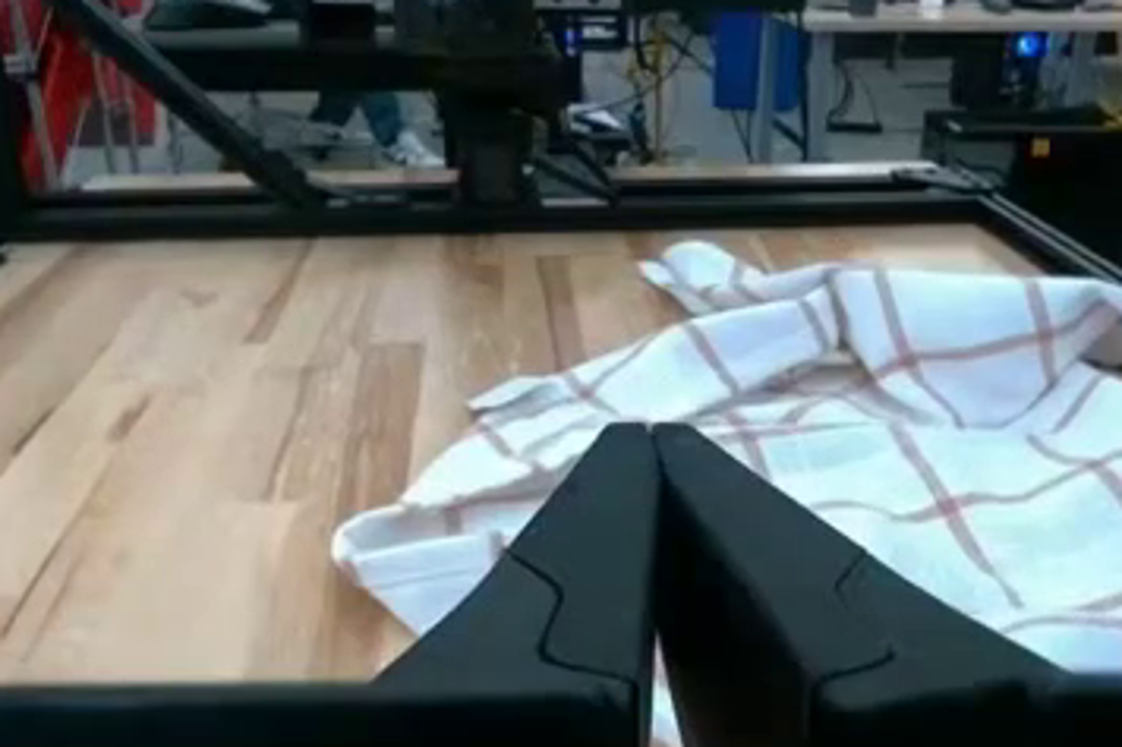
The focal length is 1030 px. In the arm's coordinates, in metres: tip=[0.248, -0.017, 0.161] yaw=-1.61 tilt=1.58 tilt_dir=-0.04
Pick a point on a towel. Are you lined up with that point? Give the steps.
Towel: at (959, 408)
Where the gripper would land if lowered straight down: below the image
Offset right in the image ~ 0.178 m
Offset up in the image ~ 0.340 m
Image right, in the arm's axes = (cos(yaw), sin(yaw)) = (cos(-1.61), sin(-1.61)) = (-0.039, -0.999)
Image up, in the arm's axes = (-sin(yaw), cos(yaw)) = (0.999, -0.039)
Move = offset right * image right + offset up * image up = 0.178 * (-0.039, -0.999) + 0.340 * (0.999, -0.039) = (0.333, -0.191) m
Target = tip + move = (0.248, -0.017) + (0.333, -0.191) = (0.581, -0.208) m
Length of the move = sqrt(0.333**2 + (-0.191)**2) = 0.384 m
Lined up (within 0.02 m)? 0.384 >= 0.02, so no
